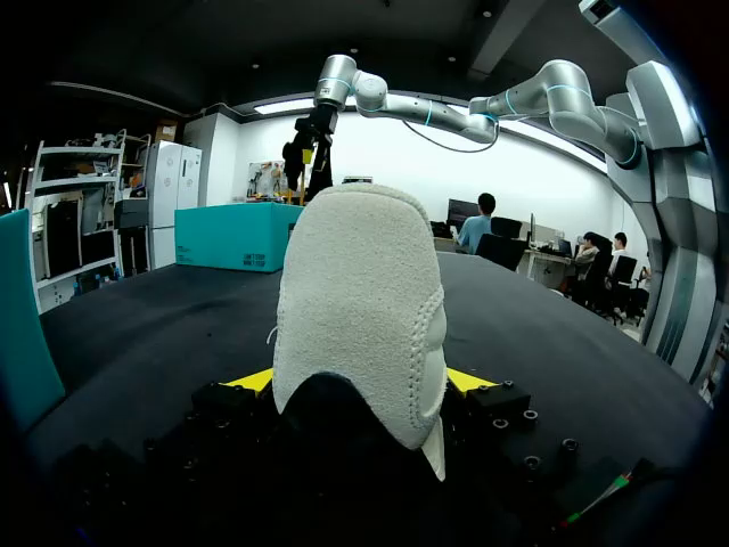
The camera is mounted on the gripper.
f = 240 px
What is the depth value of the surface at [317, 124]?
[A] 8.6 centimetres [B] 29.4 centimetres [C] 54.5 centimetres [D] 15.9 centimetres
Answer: C
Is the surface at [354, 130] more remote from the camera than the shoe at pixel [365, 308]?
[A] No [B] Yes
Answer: B
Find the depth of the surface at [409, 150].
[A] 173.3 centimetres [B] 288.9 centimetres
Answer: B
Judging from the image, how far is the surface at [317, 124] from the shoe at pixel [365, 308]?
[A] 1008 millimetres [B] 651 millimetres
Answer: B
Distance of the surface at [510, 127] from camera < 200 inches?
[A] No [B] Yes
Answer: B
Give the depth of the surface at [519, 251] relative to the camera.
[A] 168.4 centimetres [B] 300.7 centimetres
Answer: A
